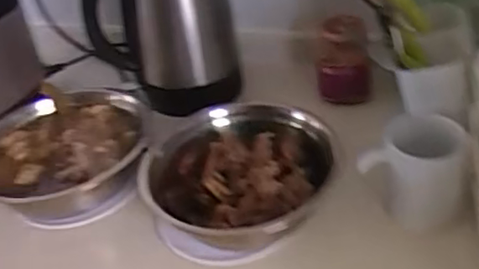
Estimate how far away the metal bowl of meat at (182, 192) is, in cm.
63.3
